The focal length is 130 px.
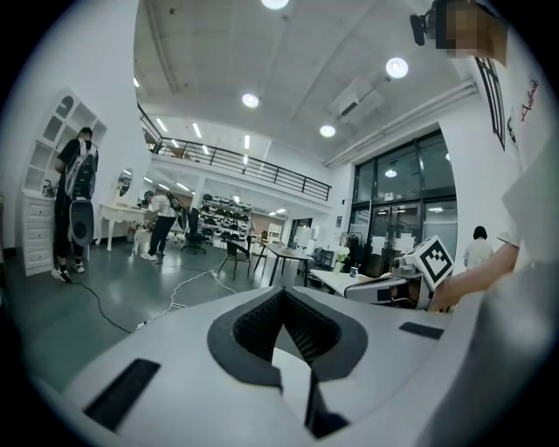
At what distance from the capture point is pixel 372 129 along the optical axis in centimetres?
348.9

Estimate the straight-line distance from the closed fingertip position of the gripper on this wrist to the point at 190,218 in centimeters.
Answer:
354.9

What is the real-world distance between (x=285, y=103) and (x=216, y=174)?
3.643 metres

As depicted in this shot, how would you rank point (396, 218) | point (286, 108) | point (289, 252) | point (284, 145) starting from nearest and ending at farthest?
1. point (289, 252)
2. point (396, 218)
3. point (286, 108)
4. point (284, 145)

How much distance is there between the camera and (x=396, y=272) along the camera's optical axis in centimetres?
19.8

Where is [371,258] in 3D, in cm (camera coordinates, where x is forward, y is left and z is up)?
(355.1, -279.2, -114.6)

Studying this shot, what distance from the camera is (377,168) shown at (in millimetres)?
3980

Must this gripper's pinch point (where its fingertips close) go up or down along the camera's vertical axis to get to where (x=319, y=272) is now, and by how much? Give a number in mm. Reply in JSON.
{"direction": "down", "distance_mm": 427}

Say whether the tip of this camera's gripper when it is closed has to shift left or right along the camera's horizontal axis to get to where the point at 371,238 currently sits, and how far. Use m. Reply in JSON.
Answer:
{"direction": "right", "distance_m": 2.879}

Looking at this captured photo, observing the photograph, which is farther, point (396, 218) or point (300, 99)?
point (300, 99)

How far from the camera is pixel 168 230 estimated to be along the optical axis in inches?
80.81

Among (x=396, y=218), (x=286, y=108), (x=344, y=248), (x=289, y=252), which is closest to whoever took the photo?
(x=344, y=248)

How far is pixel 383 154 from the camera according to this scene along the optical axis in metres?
3.728

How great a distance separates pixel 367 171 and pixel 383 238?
274.2cm

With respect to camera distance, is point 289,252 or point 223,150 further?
point 223,150

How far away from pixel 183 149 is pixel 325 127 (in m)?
5.261

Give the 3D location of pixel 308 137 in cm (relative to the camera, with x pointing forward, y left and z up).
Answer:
(510.1, -119.5, 364.9)

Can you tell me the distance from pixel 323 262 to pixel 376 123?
542.4 cm

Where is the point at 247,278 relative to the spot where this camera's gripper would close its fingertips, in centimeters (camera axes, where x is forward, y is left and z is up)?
(229.6, 65.4, -105.5)

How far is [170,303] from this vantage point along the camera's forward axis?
1043 millimetres

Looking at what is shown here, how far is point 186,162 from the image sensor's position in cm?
380.1

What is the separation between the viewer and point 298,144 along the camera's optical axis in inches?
203.99

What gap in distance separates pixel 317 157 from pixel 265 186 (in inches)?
115.44

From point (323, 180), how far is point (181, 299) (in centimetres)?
626.9

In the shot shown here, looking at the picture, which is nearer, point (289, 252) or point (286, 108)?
point (289, 252)

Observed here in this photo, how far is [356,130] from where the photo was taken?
4.157 metres

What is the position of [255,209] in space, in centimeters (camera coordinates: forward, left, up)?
(676.9, 132.4, 61.6)
